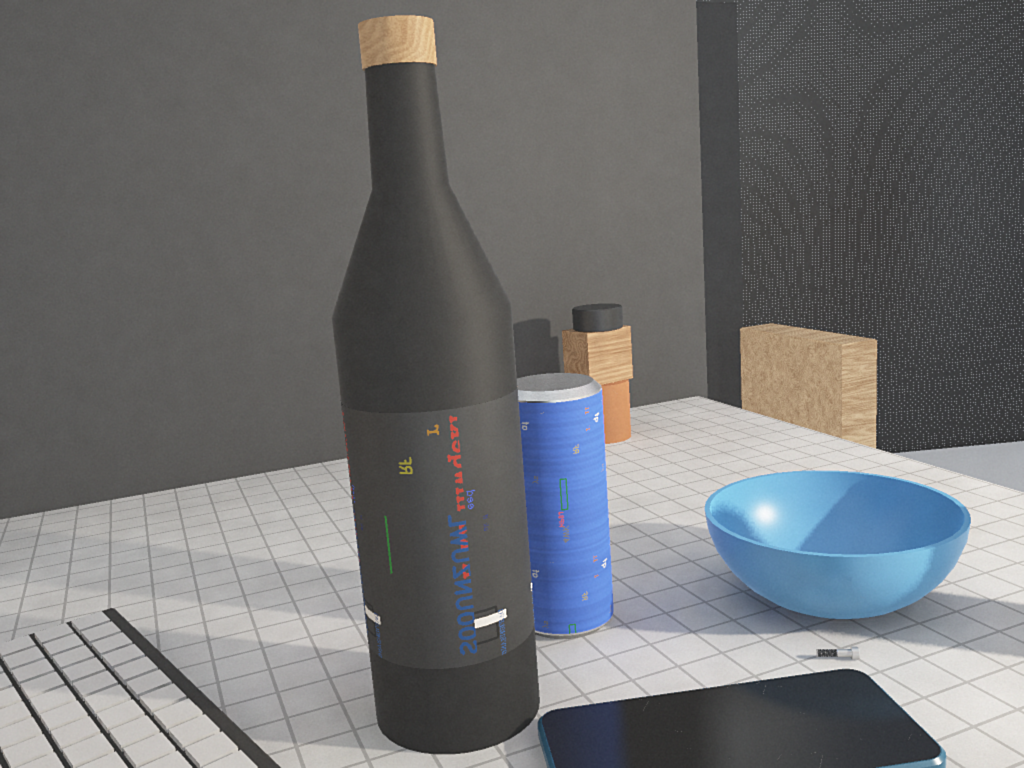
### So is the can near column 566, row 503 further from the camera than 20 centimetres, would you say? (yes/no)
yes

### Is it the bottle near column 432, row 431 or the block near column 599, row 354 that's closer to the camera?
the bottle

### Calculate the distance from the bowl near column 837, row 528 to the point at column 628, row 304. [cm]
43.9 centimetres

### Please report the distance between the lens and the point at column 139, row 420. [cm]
78.3 centimetres

